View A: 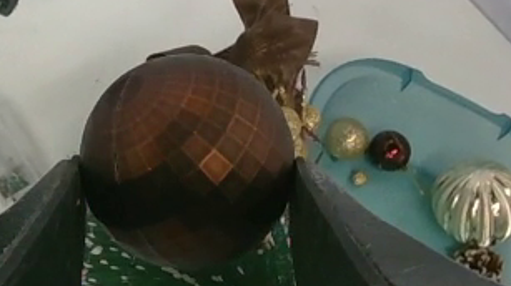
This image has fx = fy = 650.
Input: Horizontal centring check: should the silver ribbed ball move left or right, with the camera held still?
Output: left
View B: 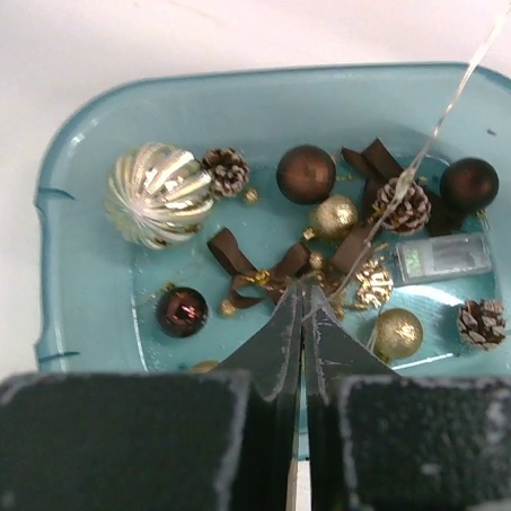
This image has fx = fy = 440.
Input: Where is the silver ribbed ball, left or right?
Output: left
